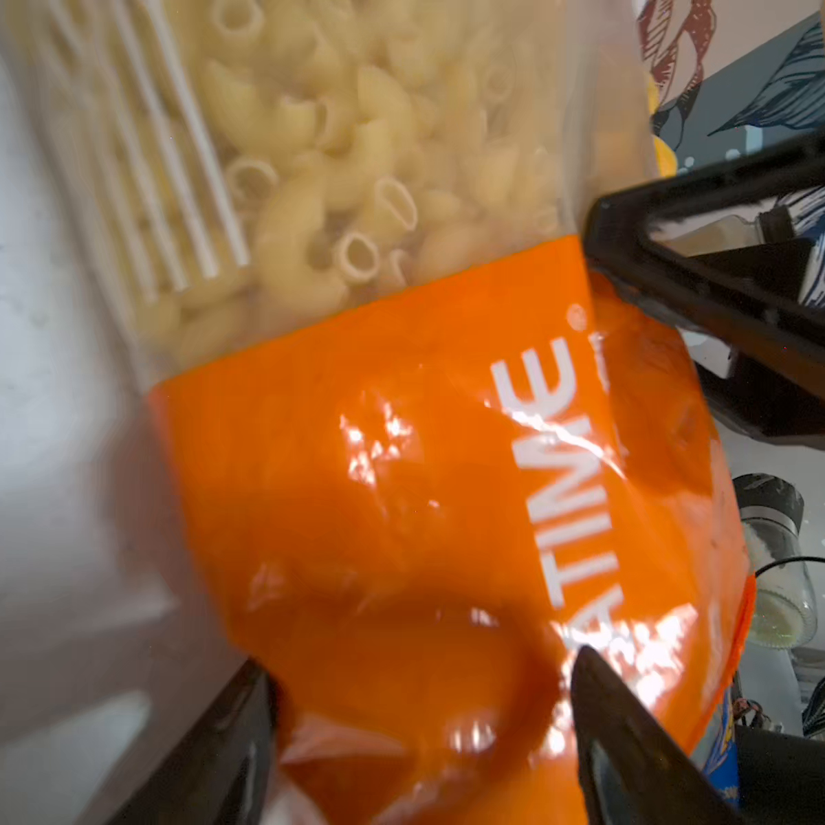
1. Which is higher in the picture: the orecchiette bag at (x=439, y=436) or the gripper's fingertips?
In the picture, the orecchiette bag at (x=439, y=436) appears higher than the gripper's fingertips.
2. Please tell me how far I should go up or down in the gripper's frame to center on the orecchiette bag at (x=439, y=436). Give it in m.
It's 0.040 meters up in the gripper's frame.
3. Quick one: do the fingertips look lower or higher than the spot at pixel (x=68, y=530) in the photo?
In the photo, the fingertips appear lower than the spot at pixel (x=68, y=530).
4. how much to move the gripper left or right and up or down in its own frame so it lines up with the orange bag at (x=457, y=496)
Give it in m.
Move 0.008 meters right and 0.030 meters up.
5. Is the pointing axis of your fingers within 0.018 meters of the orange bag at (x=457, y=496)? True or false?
false
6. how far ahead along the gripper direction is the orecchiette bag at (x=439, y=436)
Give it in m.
0.019 meters ahead.
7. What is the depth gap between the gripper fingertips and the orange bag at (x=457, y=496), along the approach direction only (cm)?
1.4 centimeters more.
